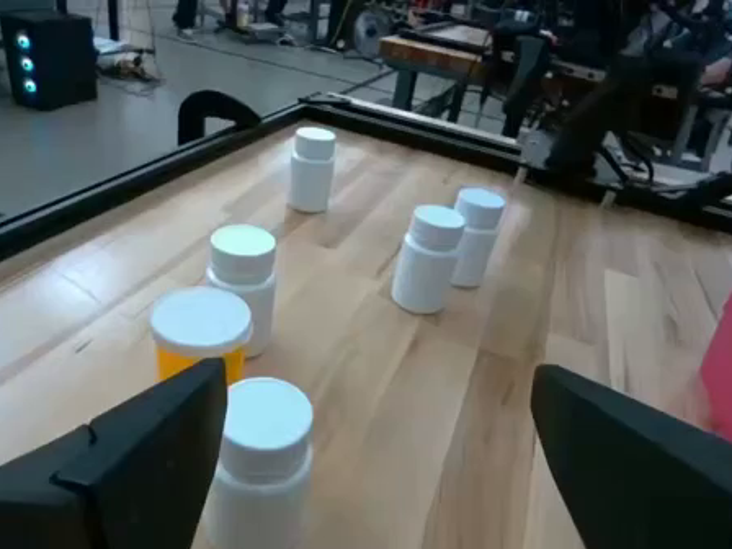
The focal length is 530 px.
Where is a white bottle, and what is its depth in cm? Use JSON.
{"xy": [425, 267], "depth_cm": 36.1}
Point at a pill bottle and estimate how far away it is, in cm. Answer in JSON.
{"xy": [200, 316], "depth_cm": 23.5}
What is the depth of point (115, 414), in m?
0.078
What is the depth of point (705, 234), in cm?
59.4
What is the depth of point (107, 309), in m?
0.335
